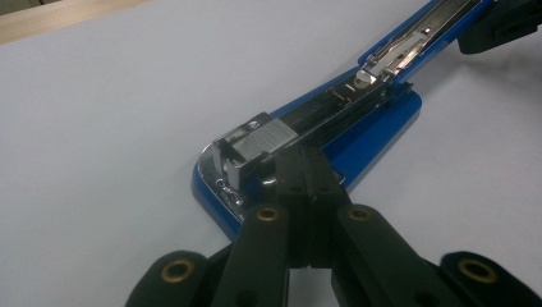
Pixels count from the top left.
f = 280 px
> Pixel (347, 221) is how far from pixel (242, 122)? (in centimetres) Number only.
10.4
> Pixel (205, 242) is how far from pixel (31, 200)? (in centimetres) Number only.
8.2
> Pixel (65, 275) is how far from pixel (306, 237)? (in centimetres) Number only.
9.5
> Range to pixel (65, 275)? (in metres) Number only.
0.105
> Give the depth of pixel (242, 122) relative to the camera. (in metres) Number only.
0.158
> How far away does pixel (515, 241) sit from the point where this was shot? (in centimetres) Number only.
12.2
